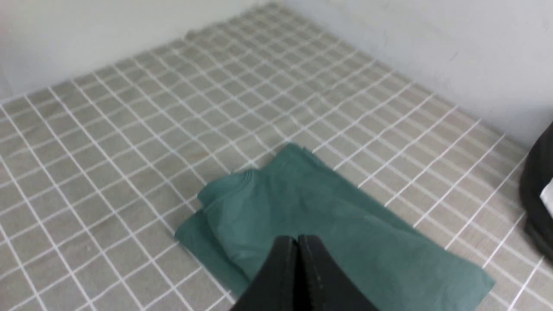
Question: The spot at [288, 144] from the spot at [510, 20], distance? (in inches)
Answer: About 15.4 inches.

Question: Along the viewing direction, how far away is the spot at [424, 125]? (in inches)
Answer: About 27.0 inches.

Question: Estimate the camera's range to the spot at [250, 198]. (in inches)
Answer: About 20.1 inches.

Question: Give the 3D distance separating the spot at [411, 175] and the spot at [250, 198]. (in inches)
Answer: About 10.2 inches.

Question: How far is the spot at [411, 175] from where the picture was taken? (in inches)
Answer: About 23.8 inches.

